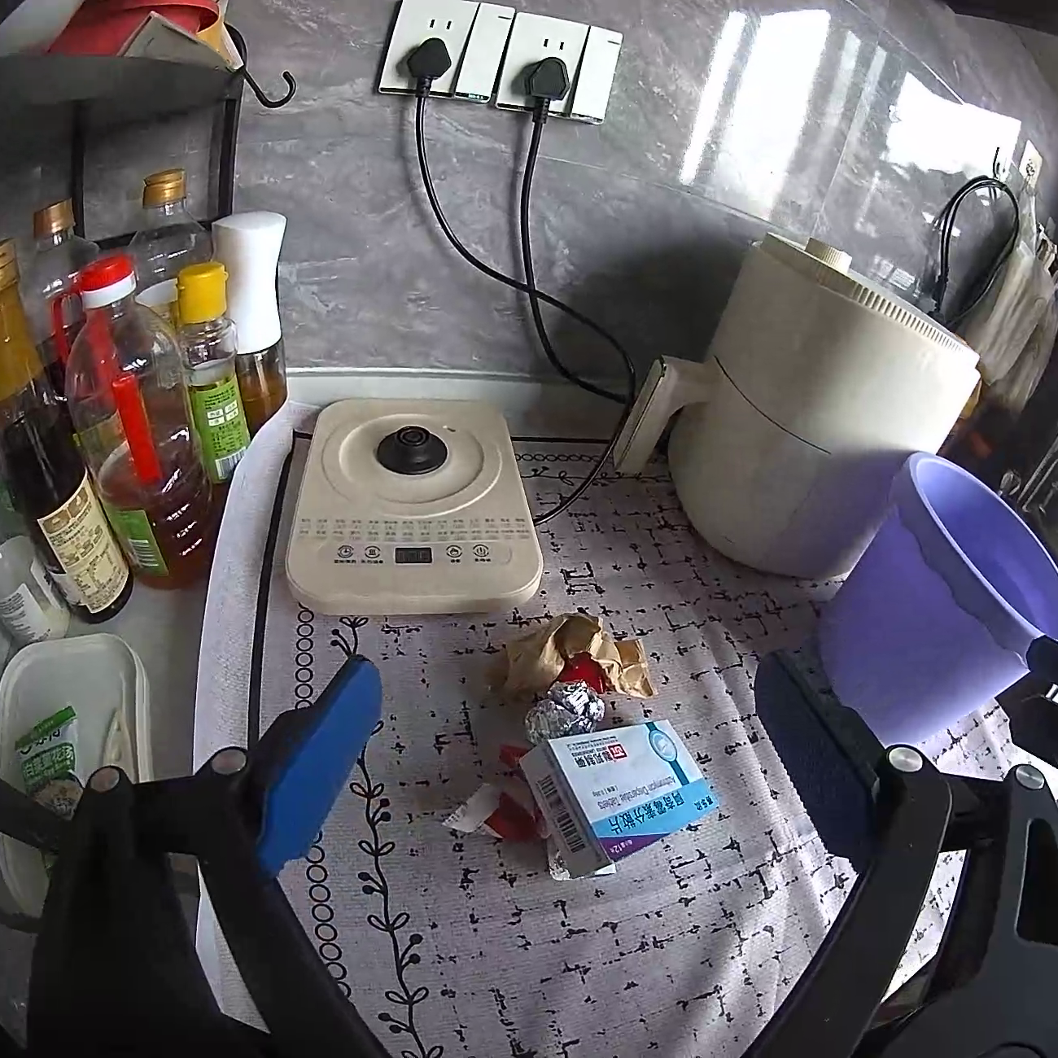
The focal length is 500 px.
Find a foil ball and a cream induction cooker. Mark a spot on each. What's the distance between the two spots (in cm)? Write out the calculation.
Foil ball: pixel (563, 710), depth ~ 24.6 cm
Cream induction cooker: pixel (413, 509), depth ~ 34.2 cm
Difference in the image plane ~ 15.0 cm
Depth difference = 34.2 - 24.6 = 9.6 cm
Distance = sqrt(difference in the image plane**2 + depth difference**2) = sqrt(15.0**2 + 9.6**2) = 17.8 cm
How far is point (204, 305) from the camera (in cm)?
23.2
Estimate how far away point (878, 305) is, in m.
0.258
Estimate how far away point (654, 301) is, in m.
0.446
